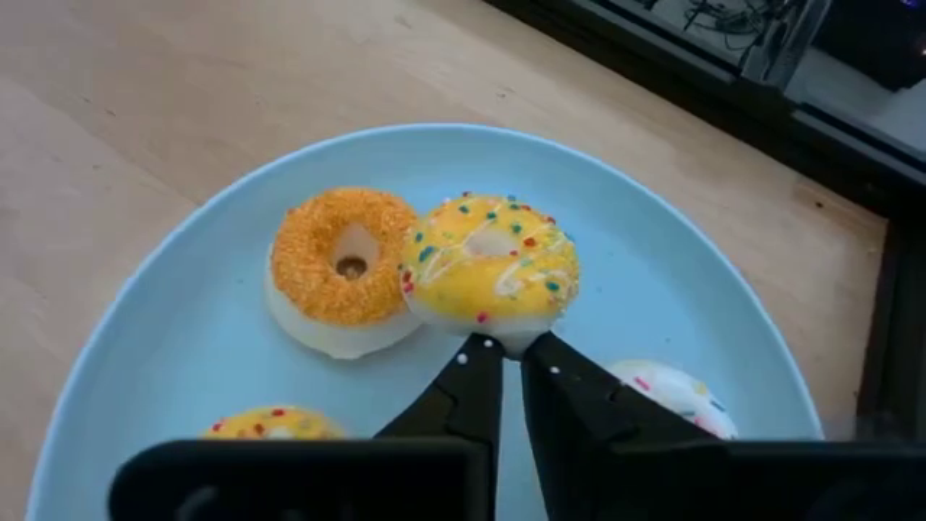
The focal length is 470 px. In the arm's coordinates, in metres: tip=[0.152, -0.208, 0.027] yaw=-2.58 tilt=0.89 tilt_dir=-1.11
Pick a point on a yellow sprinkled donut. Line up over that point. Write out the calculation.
Yellow sprinkled donut: pixel (491, 264)
Going straight down, the gripper lands at: (511, 347)
Gap right in the image: about -0.008 m
Gap up in the image: about 0.012 m
Image right, in the arm's axes = (cos(yaw), sin(yaw)) = (cos(-2.58), sin(-2.58)) = (-0.846, -0.533)
Image up, in the arm's axes = (-sin(yaw), cos(yaw)) = (0.533, -0.846)
Move = gap right * image right + gap up * image up = -0.008 * (-0.846, -0.533) + 0.012 * (0.533, -0.846) = (0.013, -0.006) m
Goal = tip + move = (0.152, -0.208) + (0.013, -0.006) = (0.165, -0.214) m
Length of the move = sqrt(0.013^2 + (-0.006)^2) = 0.014 m
Lined up to begin with (within 0.02 m)? 0.014 < 0.02, so yes
